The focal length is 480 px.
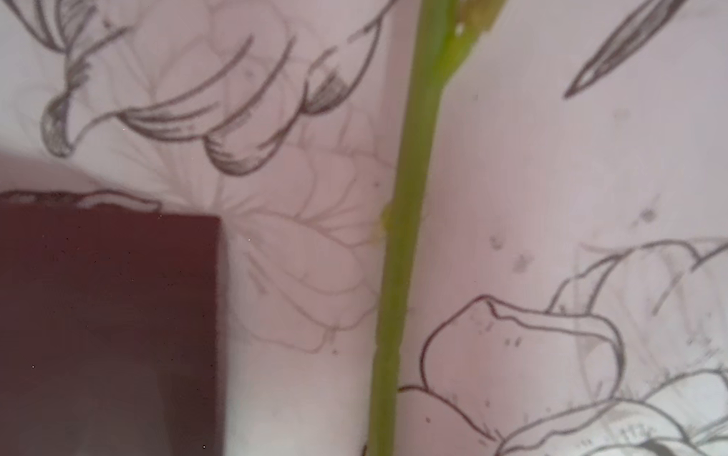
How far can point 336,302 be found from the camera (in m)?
0.082

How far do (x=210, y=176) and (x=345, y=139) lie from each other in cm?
2.3

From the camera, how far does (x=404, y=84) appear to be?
0.074 meters

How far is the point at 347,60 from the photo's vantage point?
7.4cm

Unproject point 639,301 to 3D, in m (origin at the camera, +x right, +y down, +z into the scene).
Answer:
(0.045, 0.011, 0.078)

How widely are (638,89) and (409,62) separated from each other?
34 millimetres

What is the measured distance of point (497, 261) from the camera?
79 millimetres

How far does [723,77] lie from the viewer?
7.0 cm

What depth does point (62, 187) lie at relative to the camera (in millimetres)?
82

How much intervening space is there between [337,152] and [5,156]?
55mm

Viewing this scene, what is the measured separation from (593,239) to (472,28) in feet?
0.117

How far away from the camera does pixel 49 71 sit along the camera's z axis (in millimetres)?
78

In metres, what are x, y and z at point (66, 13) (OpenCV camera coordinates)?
(-0.044, -0.030, 0.076)

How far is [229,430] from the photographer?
90 millimetres

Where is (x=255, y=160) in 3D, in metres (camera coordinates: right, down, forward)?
(-0.017, -0.010, 0.078)

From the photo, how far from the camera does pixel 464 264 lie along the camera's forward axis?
0.079m

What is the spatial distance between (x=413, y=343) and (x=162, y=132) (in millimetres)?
52
